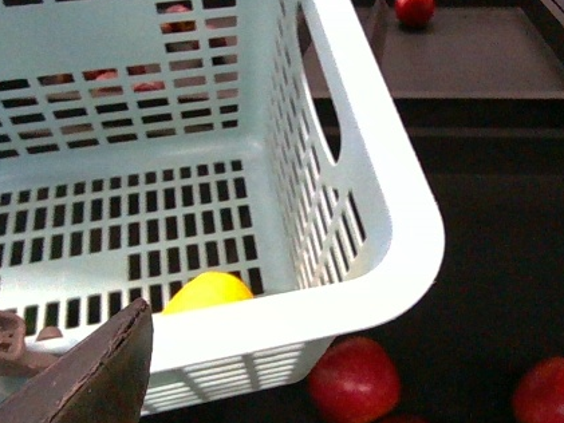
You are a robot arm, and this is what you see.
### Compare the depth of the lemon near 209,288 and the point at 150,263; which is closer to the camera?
lemon near 209,288

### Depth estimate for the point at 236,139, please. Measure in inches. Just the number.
17.6

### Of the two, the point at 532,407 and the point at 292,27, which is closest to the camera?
point at 292,27

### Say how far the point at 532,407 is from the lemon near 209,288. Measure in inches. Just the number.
10.5

